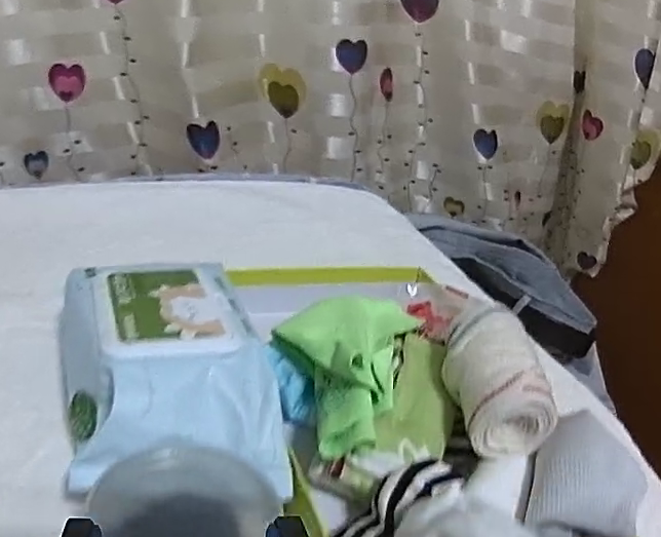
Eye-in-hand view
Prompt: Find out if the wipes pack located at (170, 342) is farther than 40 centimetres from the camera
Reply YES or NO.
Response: NO

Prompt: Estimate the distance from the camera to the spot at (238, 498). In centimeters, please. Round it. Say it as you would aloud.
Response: twenty-one centimetres

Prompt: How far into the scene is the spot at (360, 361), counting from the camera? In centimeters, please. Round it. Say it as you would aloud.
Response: twenty-nine centimetres

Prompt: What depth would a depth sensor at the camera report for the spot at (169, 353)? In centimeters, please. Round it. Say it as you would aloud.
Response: twenty-six centimetres

